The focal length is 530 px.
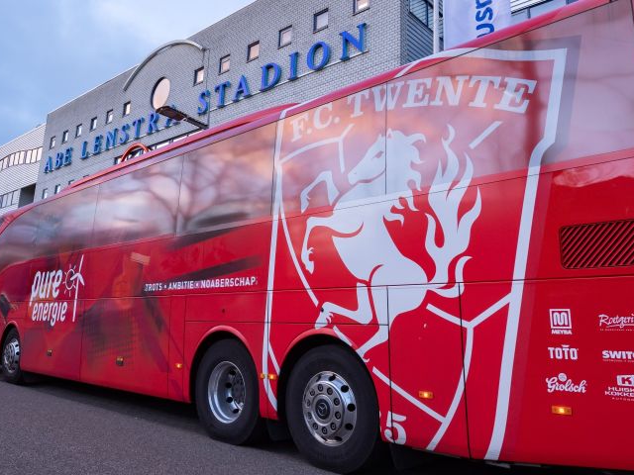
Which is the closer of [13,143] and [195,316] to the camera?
[195,316]

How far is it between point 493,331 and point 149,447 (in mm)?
3497

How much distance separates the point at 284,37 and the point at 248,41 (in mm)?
1822

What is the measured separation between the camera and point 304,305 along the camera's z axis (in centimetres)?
472

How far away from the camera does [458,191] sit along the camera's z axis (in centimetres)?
392

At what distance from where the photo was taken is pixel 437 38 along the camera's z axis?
35.0 feet

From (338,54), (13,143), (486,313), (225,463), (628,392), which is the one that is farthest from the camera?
(13,143)

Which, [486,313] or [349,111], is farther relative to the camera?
[349,111]

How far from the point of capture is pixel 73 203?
8721mm

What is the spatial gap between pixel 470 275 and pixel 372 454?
1629mm

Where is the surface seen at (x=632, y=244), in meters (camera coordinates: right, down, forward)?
(1.88, 0.04, 3.16)

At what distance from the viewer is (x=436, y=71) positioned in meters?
4.31

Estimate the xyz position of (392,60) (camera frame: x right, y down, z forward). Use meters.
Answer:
(2.13, -4.97, 14.82)

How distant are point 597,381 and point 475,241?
1.16 meters

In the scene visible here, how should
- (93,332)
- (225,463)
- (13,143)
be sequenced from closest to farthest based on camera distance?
(225,463)
(93,332)
(13,143)

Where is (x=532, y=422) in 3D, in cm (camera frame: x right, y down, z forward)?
(137, 117, 336)

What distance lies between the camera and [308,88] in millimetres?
16669

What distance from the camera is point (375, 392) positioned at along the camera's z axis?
4152 mm

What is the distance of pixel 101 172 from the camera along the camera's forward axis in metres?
8.63

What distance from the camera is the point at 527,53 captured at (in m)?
3.78

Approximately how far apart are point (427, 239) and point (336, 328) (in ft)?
3.56

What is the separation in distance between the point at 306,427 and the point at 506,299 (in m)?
2.08

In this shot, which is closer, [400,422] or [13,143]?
[400,422]
